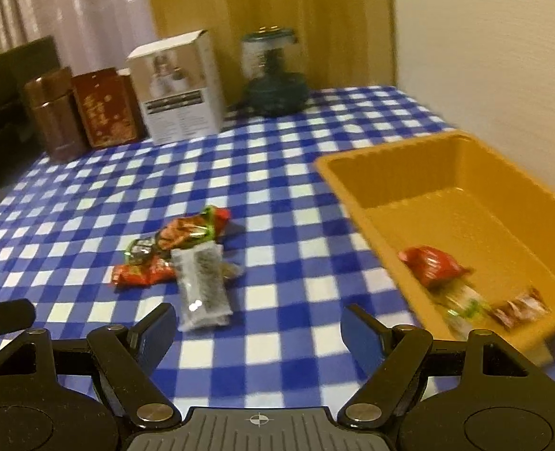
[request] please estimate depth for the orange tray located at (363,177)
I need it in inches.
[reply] About 14.9 in.
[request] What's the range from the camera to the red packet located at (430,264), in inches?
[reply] About 10.7 in.
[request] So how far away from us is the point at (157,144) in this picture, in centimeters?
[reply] About 63.8 cm.
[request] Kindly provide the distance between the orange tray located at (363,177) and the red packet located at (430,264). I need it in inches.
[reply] About 5.6 in.
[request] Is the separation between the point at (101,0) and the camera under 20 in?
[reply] No.
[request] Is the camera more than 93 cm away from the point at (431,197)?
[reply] No.
